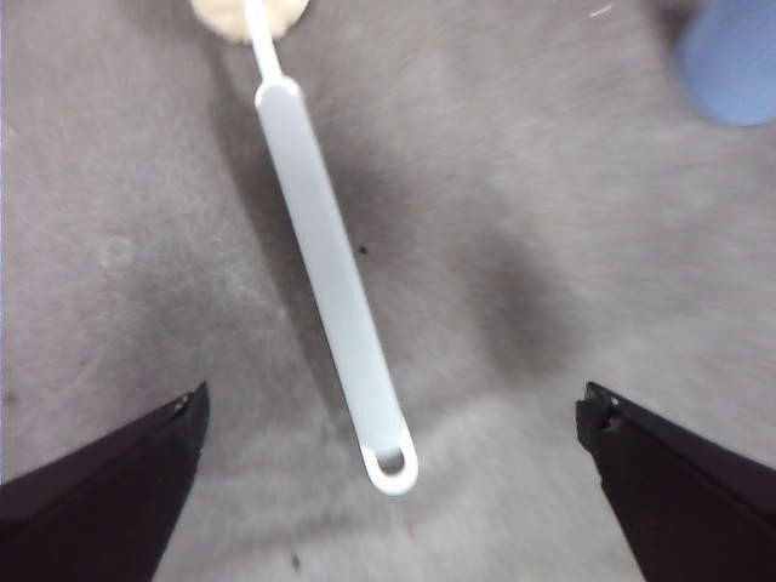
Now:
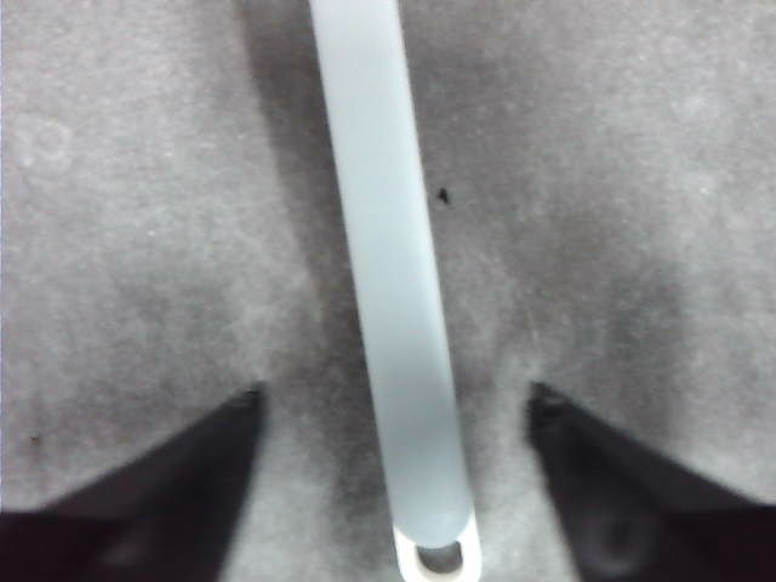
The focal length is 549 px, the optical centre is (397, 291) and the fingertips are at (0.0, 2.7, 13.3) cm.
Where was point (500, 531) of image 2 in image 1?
[427, 444]
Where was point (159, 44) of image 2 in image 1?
[179, 184]
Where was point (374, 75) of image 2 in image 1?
[314, 189]
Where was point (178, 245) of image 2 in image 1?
[205, 300]
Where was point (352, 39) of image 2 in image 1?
[297, 169]
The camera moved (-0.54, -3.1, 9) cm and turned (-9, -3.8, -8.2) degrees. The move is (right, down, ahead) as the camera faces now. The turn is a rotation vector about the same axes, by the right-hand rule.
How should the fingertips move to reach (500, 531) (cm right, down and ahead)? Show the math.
In image 1: (427, 444)
Lens distortion: small
Corrected for the turn = (427, 444) rotated by (9, 3.8, 8.2) degrees = (447, 360)
Parallax in y = 360 - 531 = -171 px
Pixels from centre = 360 - 291 = 69 px
Depth = (focal length * move down - pixels from centre * move ahead) / parallax = (549 * (-3.1) - 69 * 9) / (-171) = (-1701.9 - 621) / (-171) = -2322.9 / (-171) = 13.6 cm
Right of the camera = (x - centre x) * depth / focal length = (500 - 397) * 13.6 / 549 = 2.6 cm
Down from the camera = (y - centre y) * depth / focal length = (531 - 291) * 13.6 / 549 = 5.9 cm
From the fingertips = (right, down, depth) - fingertips = (2.6, 5.9, 13.6) - (0.0, 2.7, 13.3) = (2.6, 3.2, 0.3) cm
If I closed now, would that point be between the fingertips? no
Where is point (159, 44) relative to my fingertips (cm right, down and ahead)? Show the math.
In image 1: (179, 184)
Lens distortion: small
Corrected for the turn = (179, 184) rotated by (9, 3.8, 8.2) degrees = (235, 66)
Parallax in x = 235 - 159 = 76 px
Pixels from centre = 235 - 397 = -162 px
Depth = (focal length * move right - pixels from centre * move ahead) / parallax = (549 * (-0.54) - (-162) * 9) / 76 = (-296.46 - (-1458)) / 76 = 1161.54 / 76 = 15.3 cm
Right of the camera = (x - centre x) * depth / focal length = (159 - 397) * 15.3 / 549 = -6.6 cm
Down from the camera = (y - centre y) * depth / focal length = (44 - 291) * 15.3 / 549 = -6.9 cm
From the fingertips = (right, down, depth) - fingertips = (-6.6, -6.9, 15.3) - (0.0, 2.7, 13.3) = (-6.6, -9.6, 2.0) cm
If I closed now, would that point be between the fingertips? no
